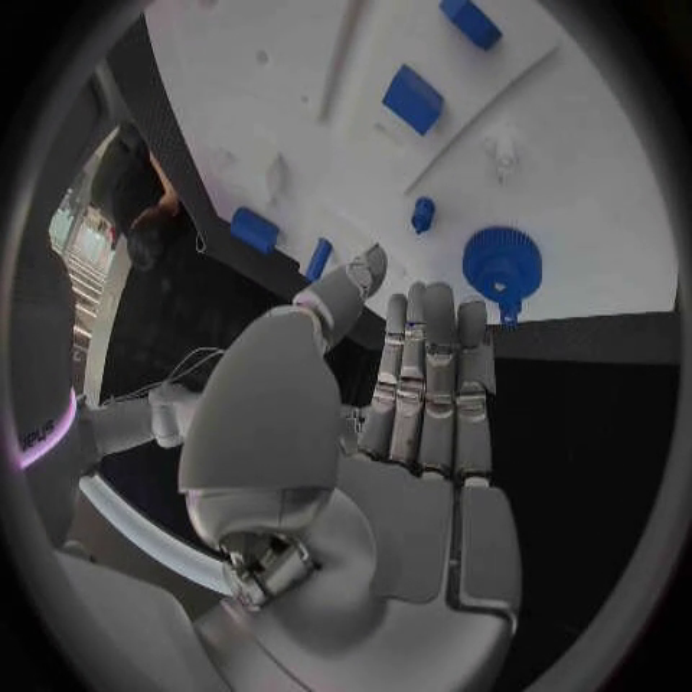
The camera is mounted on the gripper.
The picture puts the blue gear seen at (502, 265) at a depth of 10 centimeters.
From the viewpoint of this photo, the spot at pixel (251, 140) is 11 centimeters away.
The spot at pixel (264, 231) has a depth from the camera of 22 centimeters.
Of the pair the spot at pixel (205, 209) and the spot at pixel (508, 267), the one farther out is the spot at pixel (205, 209).
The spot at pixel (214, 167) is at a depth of 13 centimeters.
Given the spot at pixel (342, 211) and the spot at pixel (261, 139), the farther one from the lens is the spot at pixel (342, 211).
